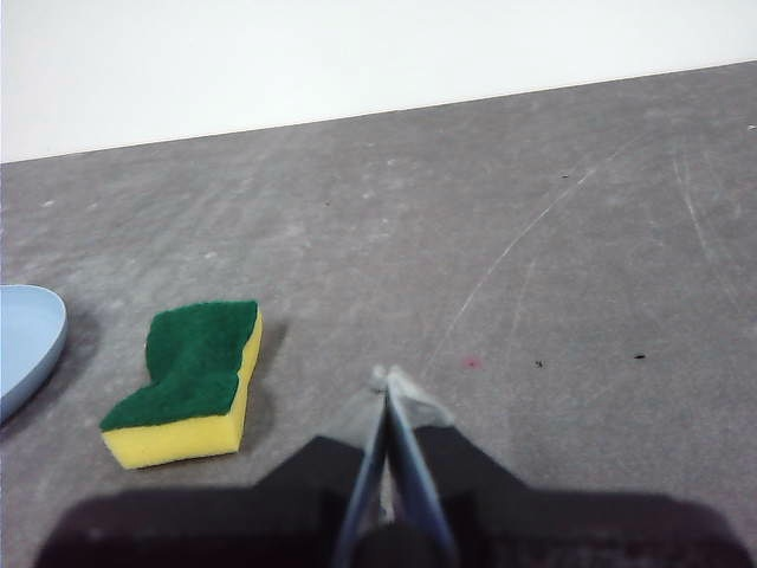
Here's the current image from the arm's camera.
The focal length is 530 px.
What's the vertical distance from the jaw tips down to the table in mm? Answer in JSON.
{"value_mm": 120}
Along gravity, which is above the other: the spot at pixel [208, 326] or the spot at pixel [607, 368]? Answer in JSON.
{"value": "spot at pixel [208, 326]"}
